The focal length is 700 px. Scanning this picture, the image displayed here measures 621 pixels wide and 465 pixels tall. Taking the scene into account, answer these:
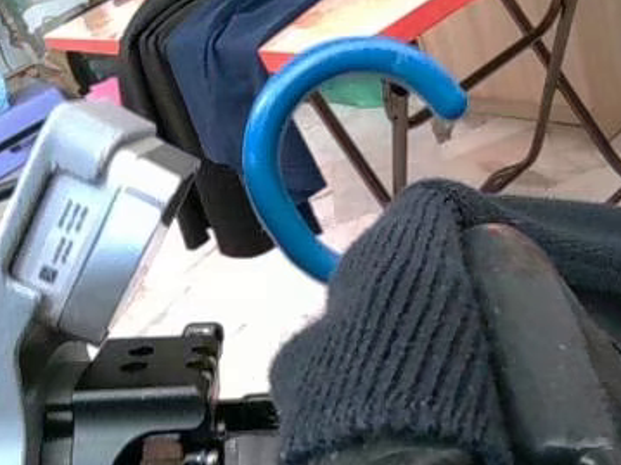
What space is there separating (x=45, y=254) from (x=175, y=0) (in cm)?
68.2

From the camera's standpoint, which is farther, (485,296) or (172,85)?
(172,85)

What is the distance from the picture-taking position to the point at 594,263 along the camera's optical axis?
95mm

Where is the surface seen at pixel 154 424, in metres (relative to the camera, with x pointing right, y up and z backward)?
(-0.032, -0.040, -0.148)

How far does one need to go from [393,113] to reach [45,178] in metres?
0.761

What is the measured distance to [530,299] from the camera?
6.8 centimetres

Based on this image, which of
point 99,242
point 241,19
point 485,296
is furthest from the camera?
point 241,19

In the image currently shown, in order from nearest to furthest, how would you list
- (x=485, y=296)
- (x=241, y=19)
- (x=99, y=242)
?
(x=485, y=296) < (x=99, y=242) < (x=241, y=19)

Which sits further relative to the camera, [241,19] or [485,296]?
[241,19]

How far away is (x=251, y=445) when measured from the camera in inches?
6.20

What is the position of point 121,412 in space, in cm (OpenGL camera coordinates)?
(-3.8, -3.7, -14.7)

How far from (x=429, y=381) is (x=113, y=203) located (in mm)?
97

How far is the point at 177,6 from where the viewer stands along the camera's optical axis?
766mm

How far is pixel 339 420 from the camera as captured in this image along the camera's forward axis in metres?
0.062

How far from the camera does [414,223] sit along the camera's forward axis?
0.259 ft

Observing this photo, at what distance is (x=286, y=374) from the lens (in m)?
0.068

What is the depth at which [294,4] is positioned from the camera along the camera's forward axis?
2.058 ft

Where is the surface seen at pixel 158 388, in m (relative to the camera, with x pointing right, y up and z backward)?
(-0.031, -0.033, -0.148)

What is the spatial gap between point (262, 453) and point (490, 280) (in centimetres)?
10.2

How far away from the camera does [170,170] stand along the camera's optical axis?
0.479 ft

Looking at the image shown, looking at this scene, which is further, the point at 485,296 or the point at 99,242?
the point at 99,242

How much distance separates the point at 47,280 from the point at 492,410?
0.108 m
